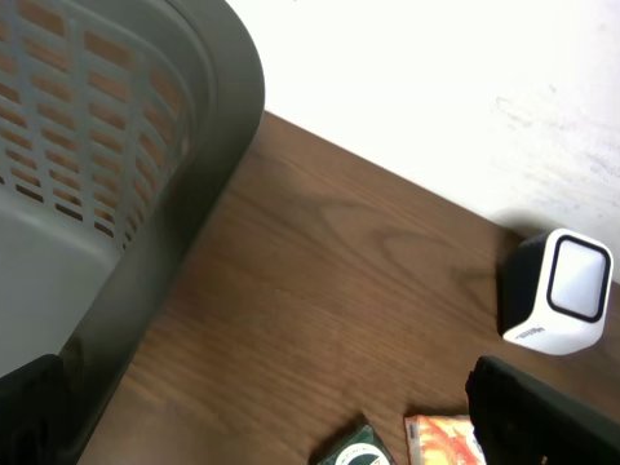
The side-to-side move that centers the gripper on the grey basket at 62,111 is 0.121 m left.
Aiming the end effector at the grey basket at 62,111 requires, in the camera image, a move up.
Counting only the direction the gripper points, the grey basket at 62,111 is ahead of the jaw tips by 0.188 m.
